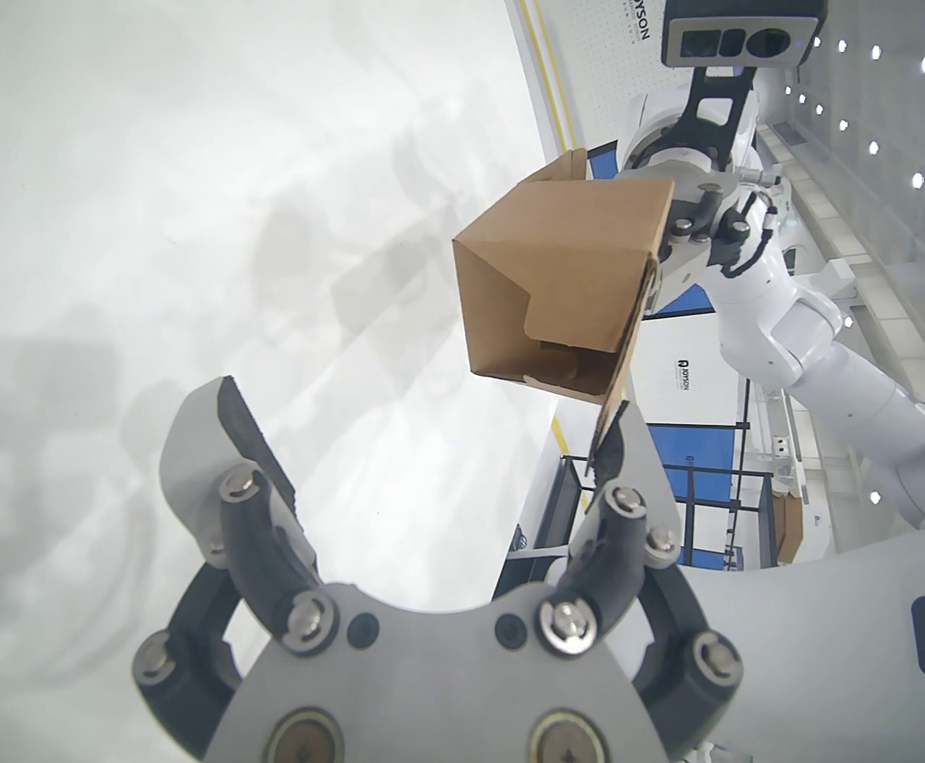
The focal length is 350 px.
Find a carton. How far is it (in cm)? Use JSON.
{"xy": [572, 274], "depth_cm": 12.8}
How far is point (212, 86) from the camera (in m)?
0.163
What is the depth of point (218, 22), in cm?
16.2
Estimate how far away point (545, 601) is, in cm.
5.7
